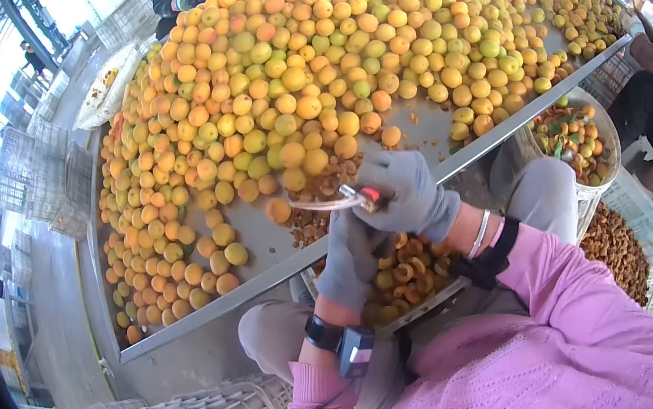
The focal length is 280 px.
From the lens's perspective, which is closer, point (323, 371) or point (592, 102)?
point (323, 371)

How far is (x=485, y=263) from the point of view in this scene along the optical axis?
0.286 m

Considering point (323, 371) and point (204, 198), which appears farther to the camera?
point (204, 198)

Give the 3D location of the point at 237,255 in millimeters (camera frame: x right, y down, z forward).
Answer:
(-160, 91, 466)

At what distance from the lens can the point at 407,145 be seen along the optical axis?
0.476 meters

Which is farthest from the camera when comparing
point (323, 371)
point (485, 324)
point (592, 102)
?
point (592, 102)

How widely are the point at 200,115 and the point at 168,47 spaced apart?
0.582ft

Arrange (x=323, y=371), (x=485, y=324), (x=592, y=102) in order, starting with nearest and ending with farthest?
(x=323, y=371)
(x=485, y=324)
(x=592, y=102)

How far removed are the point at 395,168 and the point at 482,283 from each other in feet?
0.665

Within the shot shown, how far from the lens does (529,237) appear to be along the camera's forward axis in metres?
0.258

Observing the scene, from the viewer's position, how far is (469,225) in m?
0.284

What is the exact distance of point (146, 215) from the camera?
1.664ft

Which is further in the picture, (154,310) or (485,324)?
(154,310)

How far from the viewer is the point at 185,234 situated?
514mm

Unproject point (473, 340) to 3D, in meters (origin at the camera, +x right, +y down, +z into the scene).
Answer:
(0.209, 0.211, 0.333)

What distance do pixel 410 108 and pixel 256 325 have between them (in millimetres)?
499

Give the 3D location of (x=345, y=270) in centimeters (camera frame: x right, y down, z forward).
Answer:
(2.0, 7.4, 30.4)

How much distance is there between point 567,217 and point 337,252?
1.254 ft

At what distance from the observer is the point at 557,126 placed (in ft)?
1.562

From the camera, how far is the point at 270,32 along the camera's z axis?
1.527ft

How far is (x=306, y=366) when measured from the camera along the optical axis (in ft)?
1.011

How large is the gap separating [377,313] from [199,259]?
1.328 ft

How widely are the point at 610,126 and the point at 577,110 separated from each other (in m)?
0.116
